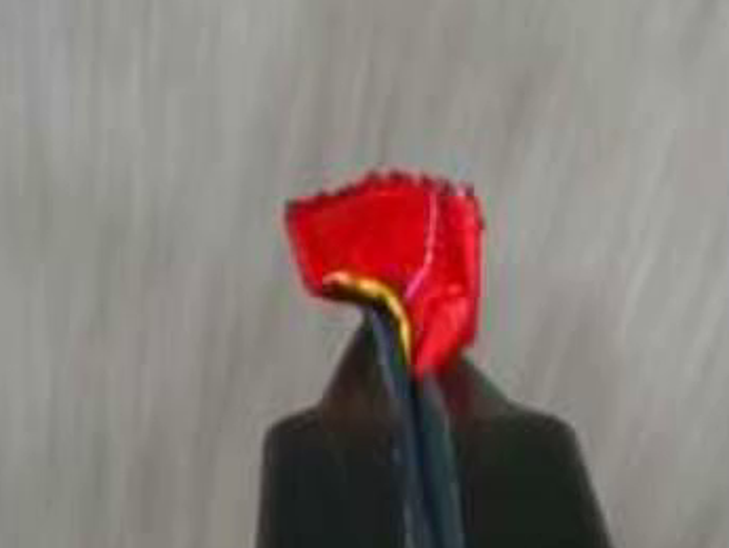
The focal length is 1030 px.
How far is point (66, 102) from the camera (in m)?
0.183
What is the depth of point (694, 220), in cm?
17.9
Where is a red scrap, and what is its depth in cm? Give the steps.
Position in the image: (392, 253)
Endpoints: (298, 272), (481, 278)
Span in the image = sqrt((481 - 298)^2 + (278 - 272)^2) = 183 px
Real span: about 2.4 cm
Depth = focal length * real span / span in the image = 1030 * 2.4 / 183 = 13.5 cm
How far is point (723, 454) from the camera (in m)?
0.165
